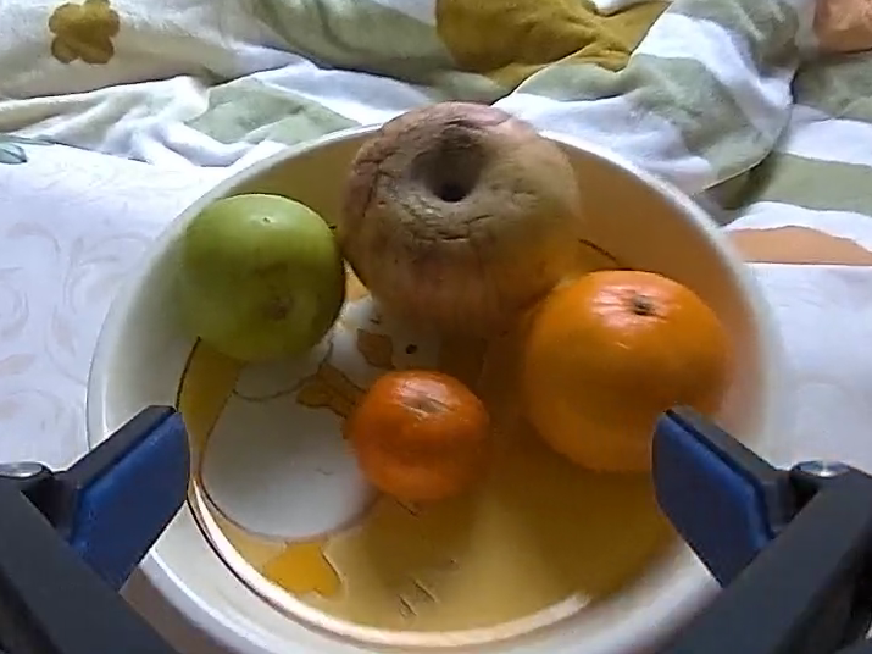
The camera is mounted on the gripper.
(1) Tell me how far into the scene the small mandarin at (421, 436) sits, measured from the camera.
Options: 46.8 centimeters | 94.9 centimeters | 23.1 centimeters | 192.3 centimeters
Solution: 23.1 centimeters
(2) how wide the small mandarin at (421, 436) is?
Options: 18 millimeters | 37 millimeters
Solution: 37 millimeters
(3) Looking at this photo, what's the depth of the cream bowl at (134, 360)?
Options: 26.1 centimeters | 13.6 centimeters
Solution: 26.1 centimeters
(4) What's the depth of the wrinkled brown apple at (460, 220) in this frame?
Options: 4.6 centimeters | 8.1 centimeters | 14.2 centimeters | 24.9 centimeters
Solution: 24.9 centimeters
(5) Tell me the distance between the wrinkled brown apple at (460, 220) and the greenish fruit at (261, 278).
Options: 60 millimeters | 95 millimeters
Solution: 60 millimeters
